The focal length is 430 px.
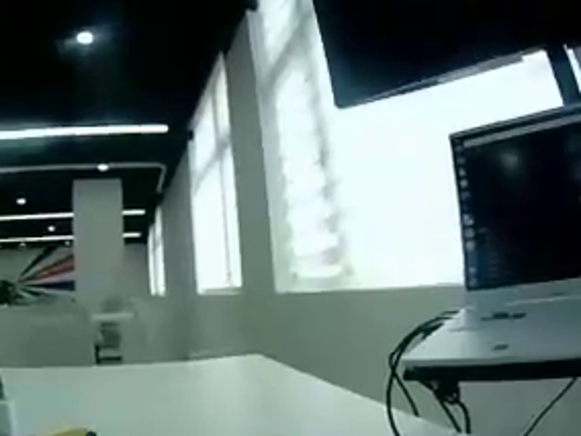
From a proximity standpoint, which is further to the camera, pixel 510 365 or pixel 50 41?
pixel 50 41

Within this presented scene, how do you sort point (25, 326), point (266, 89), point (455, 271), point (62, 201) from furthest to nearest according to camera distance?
point (62, 201)
point (266, 89)
point (25, 326)
point (455, 271)

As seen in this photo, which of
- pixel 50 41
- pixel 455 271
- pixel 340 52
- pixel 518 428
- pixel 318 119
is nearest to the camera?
pixel 340 52

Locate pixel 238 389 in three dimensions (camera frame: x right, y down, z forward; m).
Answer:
(-0.085, 0.307, 0.728)

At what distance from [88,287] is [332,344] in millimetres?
3909

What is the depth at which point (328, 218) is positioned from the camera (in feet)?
5.741

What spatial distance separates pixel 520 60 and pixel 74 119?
416.0 cm

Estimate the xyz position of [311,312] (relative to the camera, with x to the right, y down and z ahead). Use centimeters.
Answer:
(9.9, 40.0, 183.0)

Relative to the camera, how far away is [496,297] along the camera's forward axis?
51.8cm

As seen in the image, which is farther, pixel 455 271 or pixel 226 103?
pixel 226 103

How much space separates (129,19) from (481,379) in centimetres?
316.5

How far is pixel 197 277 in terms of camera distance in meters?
4.255

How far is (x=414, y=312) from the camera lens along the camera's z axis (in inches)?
47.77

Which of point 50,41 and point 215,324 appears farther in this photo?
point 215,324

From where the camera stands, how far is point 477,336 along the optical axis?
1.232ft

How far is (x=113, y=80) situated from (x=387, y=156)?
2.879 m

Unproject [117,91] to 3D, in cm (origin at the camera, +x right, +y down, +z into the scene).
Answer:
(-150.8, -116.4, 355.1)

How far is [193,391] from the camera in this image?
2.360 feet

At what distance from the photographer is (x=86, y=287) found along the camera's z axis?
462.4cm

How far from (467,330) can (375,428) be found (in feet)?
0.553

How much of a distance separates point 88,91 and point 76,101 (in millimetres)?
203

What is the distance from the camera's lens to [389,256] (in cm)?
136.4

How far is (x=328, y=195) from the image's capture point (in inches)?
68.98
